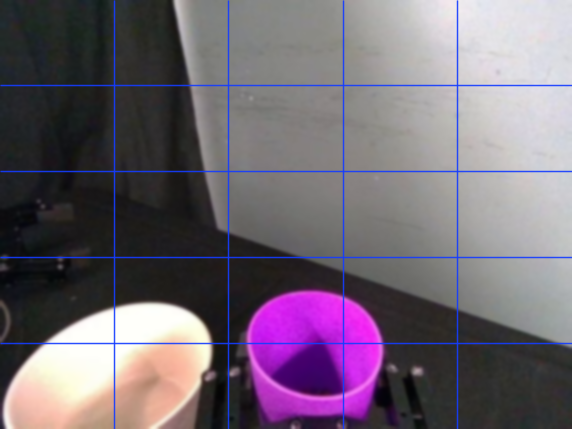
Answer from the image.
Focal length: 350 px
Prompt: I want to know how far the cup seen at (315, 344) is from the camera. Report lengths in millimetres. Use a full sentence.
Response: Measured from the camera, the cup seen at (315, 344) is 166mm away.

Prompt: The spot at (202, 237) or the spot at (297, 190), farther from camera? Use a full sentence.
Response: Between the spot at (202, 237) and the spot at (297, 190), the more distant from the lens is the spot at (297, 190).

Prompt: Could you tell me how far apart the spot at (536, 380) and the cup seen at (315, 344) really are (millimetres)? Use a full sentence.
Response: The 3D distance between the spot at (536, 380) and the cup seen at (315, 344) comes to 287mm.

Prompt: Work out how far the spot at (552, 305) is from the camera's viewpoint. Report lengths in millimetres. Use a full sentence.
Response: From the look of it, the spot at (552, 305) is 634mm from the camera.

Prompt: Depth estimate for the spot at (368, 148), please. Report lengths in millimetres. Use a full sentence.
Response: From where the picture was taken, the spot at (368, 148) is about 719mm away.

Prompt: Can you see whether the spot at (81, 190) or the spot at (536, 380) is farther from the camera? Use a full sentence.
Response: Comparing the spot at (81, 190) with the spot at (536, 380), the object at greater depth is the spot at (81, 190).

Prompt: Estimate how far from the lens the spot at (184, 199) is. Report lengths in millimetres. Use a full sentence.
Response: From where the picture was taken, the spot at (184, 199) is about 926mm away.

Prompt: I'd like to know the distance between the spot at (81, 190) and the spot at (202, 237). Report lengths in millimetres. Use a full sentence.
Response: Between the spot at (81, 190) and the spot at (202, 237), the distance is 417mm.

